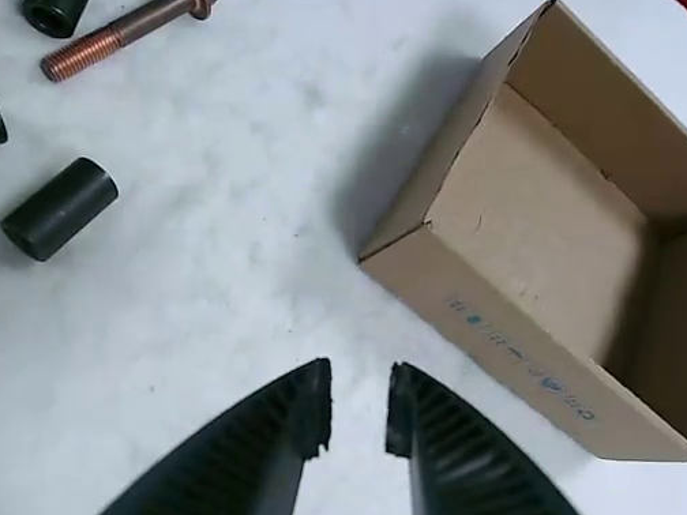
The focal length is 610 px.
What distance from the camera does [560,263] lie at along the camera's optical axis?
0.33m

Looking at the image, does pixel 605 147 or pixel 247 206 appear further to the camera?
pixel 605 147

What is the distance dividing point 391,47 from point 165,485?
0.889 feet

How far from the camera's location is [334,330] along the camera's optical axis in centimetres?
26.0

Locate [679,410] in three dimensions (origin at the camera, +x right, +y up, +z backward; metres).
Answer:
(0.155, -0.071, -0.277)

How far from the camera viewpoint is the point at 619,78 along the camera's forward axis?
1.047ft

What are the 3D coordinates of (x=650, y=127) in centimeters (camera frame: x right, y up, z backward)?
(16.8, 7.1, -33.4)

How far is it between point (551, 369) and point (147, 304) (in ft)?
0.55

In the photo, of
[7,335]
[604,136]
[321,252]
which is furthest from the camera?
[604,136]

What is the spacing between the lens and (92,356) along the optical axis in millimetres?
217

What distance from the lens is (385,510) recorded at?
0.25 meters

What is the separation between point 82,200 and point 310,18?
0.474 ft

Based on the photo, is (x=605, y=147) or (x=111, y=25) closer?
(x=111, y=25)

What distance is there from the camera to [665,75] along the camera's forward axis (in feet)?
1.45

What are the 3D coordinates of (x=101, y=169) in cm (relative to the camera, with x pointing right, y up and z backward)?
(-8.5, 3.1, -22.1)

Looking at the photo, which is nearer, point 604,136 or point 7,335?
point 7,335

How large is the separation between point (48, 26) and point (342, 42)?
12.9cm

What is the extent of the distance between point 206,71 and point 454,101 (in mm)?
134

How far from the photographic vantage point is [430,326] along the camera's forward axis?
0.923 ft

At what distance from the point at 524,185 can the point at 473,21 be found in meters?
0.10

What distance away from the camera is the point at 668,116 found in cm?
32.0

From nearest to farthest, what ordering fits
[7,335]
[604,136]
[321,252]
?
[7,335]
[321,252]
[604,136]

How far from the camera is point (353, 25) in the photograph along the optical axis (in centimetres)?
30.8
